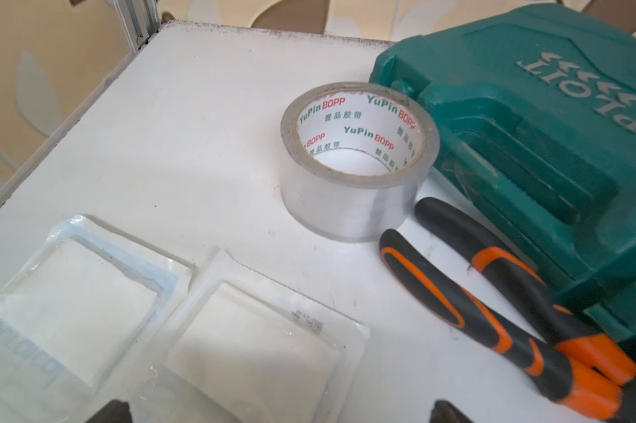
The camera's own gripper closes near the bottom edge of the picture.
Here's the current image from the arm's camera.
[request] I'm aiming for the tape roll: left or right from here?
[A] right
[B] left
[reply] [A] right
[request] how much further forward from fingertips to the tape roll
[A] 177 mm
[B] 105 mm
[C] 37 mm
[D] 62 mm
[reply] [A] 177 mm
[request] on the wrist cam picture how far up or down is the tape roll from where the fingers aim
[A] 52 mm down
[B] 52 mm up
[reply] [B] 52 mm up
